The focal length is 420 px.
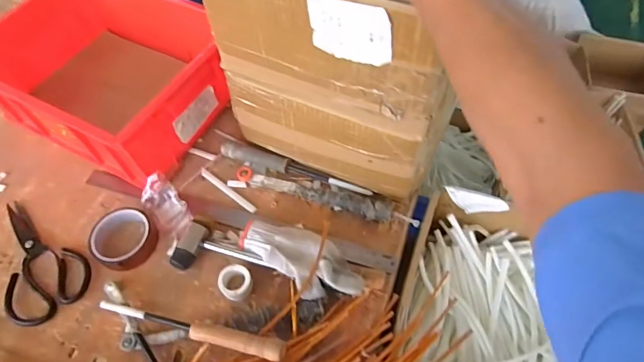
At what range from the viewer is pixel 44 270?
64.2 centimetres

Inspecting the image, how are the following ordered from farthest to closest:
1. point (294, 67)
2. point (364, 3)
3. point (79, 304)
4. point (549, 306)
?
point (79, 304)
point (294, 67)
point (364, 3)
point (549, 306)

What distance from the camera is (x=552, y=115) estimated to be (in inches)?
9.09

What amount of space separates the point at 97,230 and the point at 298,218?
310mm

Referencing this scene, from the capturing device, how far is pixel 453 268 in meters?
0.674

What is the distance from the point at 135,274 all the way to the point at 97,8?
600 millimetres

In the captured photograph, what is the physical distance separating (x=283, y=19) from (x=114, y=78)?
548mm

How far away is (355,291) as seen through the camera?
21.71 inches

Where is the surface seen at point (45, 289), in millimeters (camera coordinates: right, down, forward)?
(-410, 161, 620)

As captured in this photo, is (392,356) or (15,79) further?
(15,79)

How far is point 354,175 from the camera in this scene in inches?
26.40

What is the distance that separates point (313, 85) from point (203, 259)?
31.3 centimetres

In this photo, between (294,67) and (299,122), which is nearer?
(294,67)

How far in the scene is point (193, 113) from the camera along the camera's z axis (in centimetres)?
72.3

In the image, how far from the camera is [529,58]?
9.55 inches

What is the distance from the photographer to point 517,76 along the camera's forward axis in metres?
0.245

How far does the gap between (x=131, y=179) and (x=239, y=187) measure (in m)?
0.189

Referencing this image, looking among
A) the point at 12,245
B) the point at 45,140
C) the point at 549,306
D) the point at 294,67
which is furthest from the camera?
the point at 45,140

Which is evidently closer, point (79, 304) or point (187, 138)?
point (79, 304)

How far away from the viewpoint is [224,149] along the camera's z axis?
732mm

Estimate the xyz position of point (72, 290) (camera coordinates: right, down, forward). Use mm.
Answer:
(-370, 163, 621)

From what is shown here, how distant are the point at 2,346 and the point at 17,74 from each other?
509mm

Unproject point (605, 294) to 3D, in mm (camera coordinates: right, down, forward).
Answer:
(126, 50, 185)
